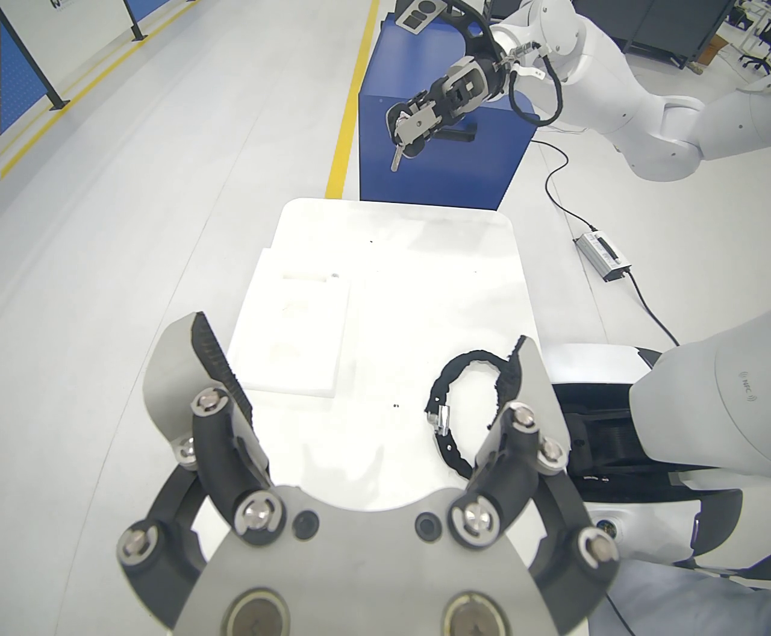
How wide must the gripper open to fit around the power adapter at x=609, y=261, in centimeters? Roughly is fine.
15 centimeters

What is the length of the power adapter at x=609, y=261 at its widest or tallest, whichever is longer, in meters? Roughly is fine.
0.29 meters

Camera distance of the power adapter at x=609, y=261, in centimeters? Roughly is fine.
141 centimeters

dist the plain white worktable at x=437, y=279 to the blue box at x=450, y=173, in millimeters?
307 millimeters

